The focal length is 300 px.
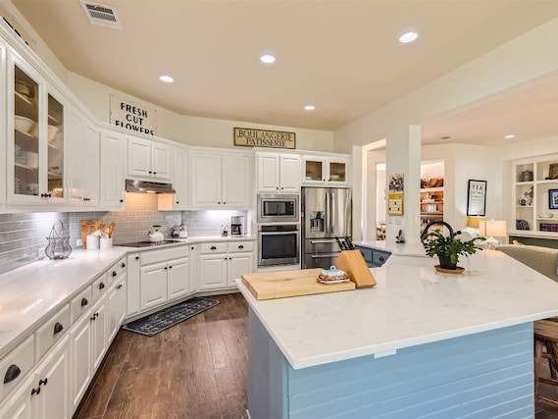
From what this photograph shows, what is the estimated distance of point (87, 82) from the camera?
3.45 m

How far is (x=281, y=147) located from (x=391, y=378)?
4413mm

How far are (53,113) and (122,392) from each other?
2.10 meters

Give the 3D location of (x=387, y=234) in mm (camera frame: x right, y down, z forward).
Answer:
(1514, 341, 4189)

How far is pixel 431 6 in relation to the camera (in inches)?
85.6

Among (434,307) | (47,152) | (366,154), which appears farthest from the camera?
(366,154)

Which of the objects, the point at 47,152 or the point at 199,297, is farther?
the point at 199,297

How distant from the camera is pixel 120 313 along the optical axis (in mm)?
3140

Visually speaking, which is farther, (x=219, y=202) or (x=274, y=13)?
(x=219, y=202)

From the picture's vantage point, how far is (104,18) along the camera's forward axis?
7.72 ft

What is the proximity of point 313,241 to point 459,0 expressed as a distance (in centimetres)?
340

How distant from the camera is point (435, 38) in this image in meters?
2.57

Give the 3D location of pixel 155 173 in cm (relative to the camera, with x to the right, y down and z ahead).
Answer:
(-161, -47, 397)

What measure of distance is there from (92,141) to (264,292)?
2.63 meters

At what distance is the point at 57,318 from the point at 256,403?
1178 millimetres

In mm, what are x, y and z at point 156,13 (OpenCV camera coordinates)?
(-922, -1477, 2297)

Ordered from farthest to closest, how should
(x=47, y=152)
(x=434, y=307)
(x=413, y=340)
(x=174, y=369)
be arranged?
(x=174, y=369)
(x=47, y=152)
(x=434, y=307)
(x=413, y=340)

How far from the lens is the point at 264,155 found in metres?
4.62

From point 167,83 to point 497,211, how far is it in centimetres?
675

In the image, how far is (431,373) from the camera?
134cm

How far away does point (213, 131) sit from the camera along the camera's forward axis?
4919 millimetres

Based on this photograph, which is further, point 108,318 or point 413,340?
point 108,318

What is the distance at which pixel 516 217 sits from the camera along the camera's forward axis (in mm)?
6381
